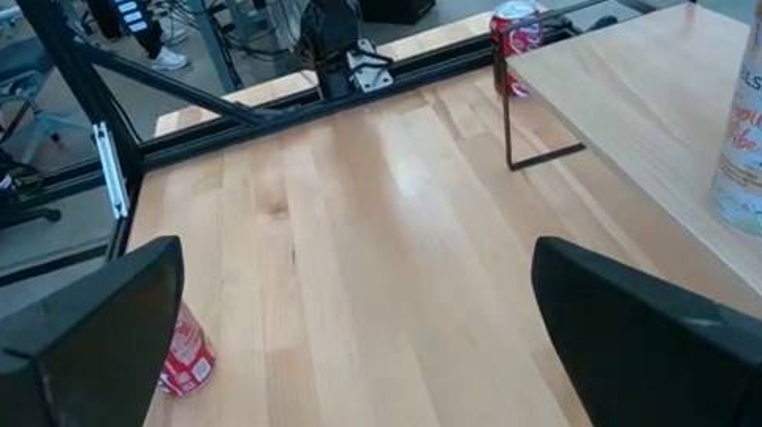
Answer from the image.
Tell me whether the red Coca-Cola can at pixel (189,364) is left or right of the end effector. Left.
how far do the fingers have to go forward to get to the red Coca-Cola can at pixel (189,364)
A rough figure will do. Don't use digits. Twenty-nine centimetres.
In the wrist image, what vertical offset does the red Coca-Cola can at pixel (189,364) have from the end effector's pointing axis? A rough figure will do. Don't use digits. Down: twenty-seven centimetres.
